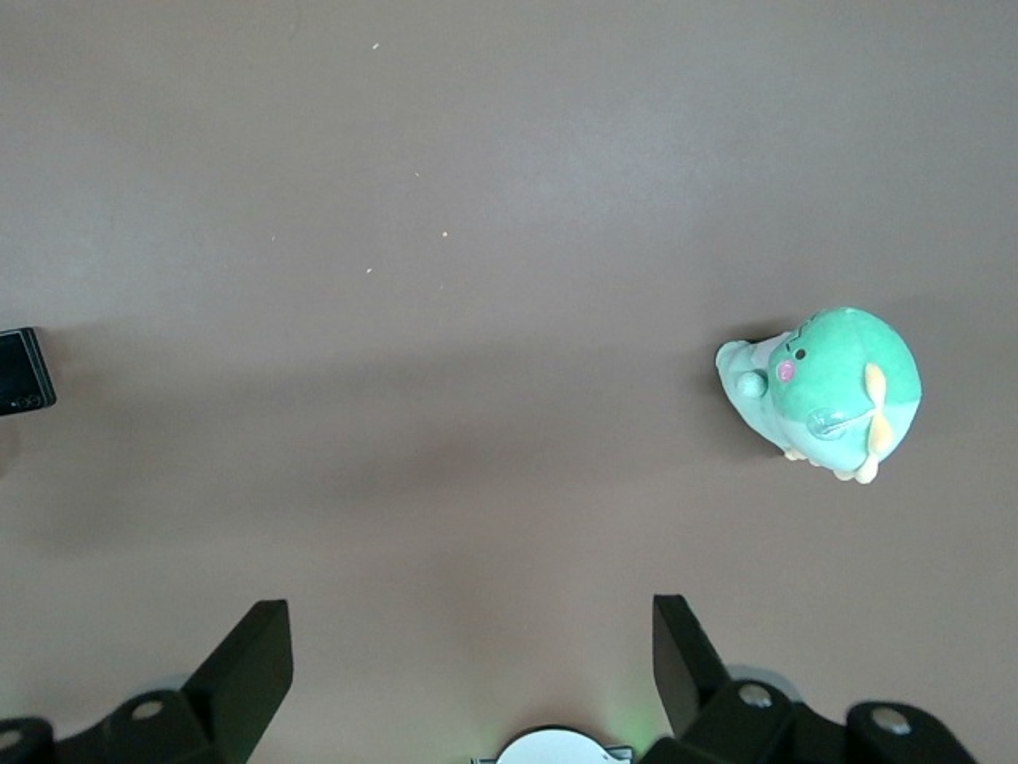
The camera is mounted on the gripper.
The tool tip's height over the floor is 46 cm.
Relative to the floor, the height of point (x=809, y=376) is 16 cm.
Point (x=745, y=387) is 9 cm above the floor.
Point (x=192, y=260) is 0 cm above the floor.
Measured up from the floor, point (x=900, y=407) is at 18 cm.
